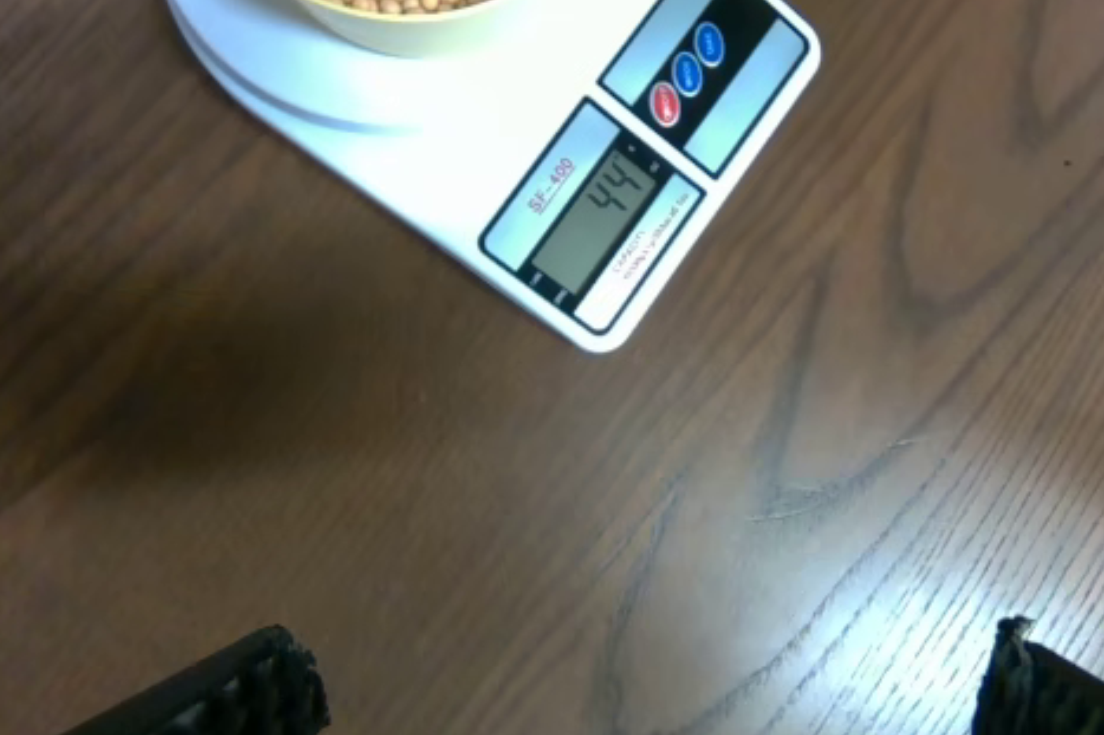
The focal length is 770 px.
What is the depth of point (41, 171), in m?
0.268
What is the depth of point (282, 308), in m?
0.277
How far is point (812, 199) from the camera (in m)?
0.306
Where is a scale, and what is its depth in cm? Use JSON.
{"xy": [559, 147], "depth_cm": 27.1}
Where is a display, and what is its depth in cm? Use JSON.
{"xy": [615, 190], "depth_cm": 27.7}
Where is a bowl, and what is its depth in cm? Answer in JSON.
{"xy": [469, 29], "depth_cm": 22.6}
